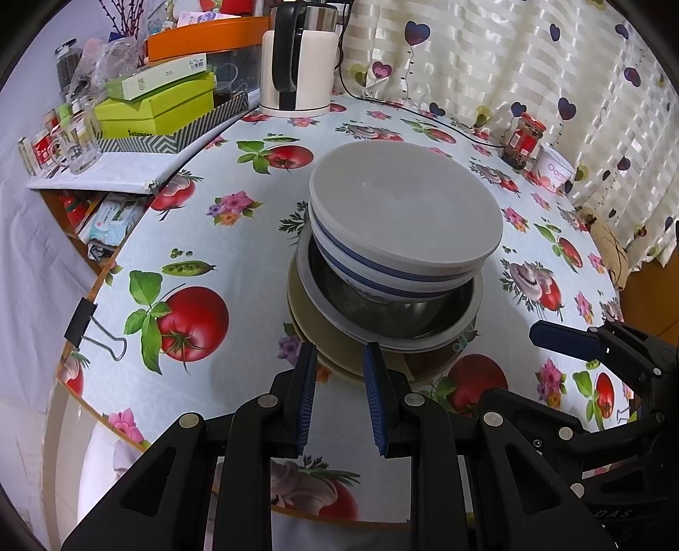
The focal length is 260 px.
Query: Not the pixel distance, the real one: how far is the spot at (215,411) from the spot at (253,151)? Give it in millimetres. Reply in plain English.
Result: In the real scene, the spot at (215,411) and the spot at (253,151) are separated by 329 millimeters, point to point.
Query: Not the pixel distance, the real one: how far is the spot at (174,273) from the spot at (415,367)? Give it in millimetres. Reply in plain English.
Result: In the real scene, the spot at (174,273) and the spot at (415,367) are separated by 217 millimeters, point to point.
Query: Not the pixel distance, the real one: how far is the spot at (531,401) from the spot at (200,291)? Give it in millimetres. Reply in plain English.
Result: In the real scene, the spot at (531,401) and the spot at (200,291) are separated by 241 millimeters, point to point.
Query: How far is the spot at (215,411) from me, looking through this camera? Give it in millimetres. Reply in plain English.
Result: From where the picture was taken, the spot at (215,411) is about 154 millimeters away.
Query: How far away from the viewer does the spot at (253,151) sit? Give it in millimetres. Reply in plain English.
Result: From where the picture was taken, the spot at (253,151) is about 325 millimeters away.
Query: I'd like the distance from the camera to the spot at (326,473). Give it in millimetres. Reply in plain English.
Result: Looking through the camera, the spot at (326,473) is about 142 millimeters away.
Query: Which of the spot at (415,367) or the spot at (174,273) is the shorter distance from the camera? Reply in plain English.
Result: Looking at the spot at (415,367) and the spot at (174,273), the camera sits closer to the spot at (415,367).
